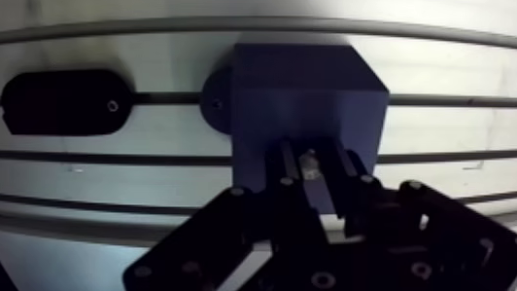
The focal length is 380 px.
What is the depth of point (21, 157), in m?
0.273
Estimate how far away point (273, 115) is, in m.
0.172
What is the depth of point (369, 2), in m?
0.213
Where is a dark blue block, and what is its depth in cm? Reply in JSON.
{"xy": [309, 93], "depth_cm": 16.7}
